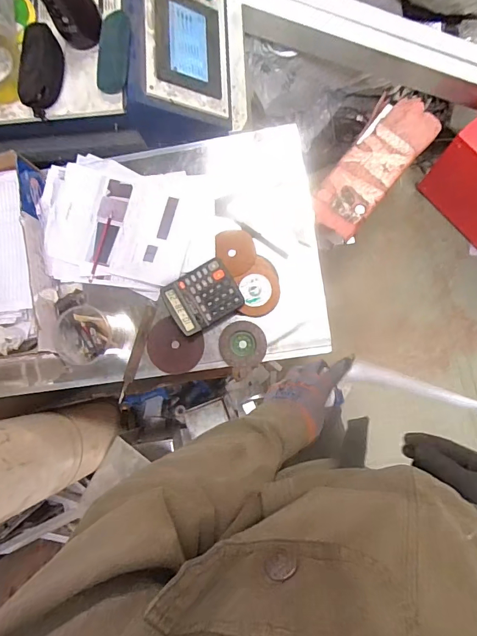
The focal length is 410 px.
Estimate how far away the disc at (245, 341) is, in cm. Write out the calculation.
Edges: (218, 344), (267, 344)
True span parallel to the image plane: about 10.1 cm
Span in pixels = 267 - 218 = 49 px
Depth = focal length * true span / span in pixels = 410 * 10.1 / 49 = 84.5 cm
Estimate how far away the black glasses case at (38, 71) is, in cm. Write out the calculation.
Edges: (47, 25), (36, 117)
True span parallel to the image plane: about 18.2 cm
Span in pixels = sqrt((47 - 36)^2 + (117 - 25)^2) = 93 px
Depth = focal length * true span / span in pixels = 410 * 18.2 / 93 = 80.2 cm
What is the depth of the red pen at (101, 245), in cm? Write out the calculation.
Edges: (109, 217), (89, 279)
True span parallel to the image plane: about 14.1 cm
Span in pixels = sqrt((109 - 89)^2 + (279 - 217)^2) = 65 px
Depth = focal length * true span / span in pixels = 410 * 14.1 / 65 = 88.9 cm
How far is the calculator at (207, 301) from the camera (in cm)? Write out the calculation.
Edges: (171, 316), (233, 279)
True span parallel to the image plane: about 15.1 cm
Span in pixels = sqrt((233 - 171)^2 + (316 - 279)^2) = 72 px
Depth = focal length * true span / span in pixels = 410 * 15.1 / 72 = 86.0 cm
